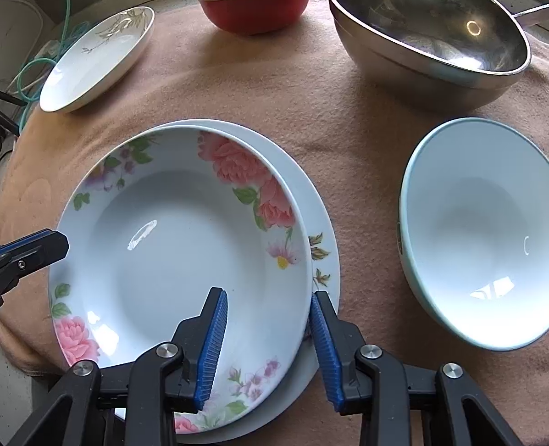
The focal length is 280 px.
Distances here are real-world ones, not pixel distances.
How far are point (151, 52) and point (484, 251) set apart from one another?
35.2 cm

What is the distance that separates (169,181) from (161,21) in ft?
0.884

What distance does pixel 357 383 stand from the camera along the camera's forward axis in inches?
2.64

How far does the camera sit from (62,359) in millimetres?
175

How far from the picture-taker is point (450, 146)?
0.380ft

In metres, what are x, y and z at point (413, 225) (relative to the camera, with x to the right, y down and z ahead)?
(0.059, 0.001, 0.109)

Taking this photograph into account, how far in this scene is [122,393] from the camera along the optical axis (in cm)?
5.9

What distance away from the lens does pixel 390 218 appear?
160 millimetres

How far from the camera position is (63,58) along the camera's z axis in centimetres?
26.5

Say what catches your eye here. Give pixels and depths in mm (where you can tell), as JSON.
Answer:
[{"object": "pink cloth", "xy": [355, 86], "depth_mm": 188}, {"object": "steel bowl", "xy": [429, 23], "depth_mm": 151}, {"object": "larger floral plate", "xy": [309, 229]}, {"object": "pale blue bowl", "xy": [488, 229], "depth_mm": 130}]

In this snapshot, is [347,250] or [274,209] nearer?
[274,209]

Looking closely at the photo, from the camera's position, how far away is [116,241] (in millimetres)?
173

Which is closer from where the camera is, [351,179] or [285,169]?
[285,169]

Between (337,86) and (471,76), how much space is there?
4.11 inches

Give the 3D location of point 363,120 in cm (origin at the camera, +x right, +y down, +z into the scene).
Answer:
(6.1, -7.0, 17.8)

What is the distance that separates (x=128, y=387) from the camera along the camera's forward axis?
0.062 metres

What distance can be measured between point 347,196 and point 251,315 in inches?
3.50

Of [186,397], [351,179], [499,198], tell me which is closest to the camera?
[186,397]
